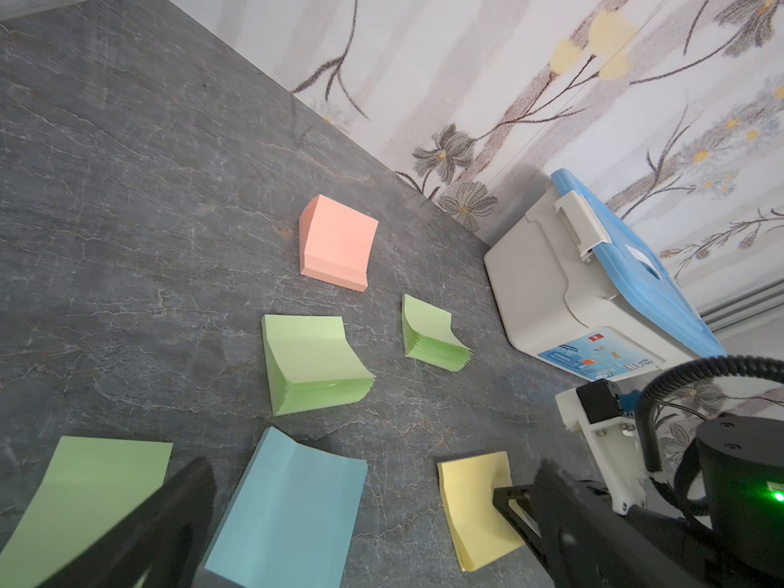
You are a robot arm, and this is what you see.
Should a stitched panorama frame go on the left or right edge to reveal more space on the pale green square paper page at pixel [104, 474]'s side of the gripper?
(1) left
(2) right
(1)
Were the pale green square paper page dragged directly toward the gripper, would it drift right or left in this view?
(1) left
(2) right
(2)
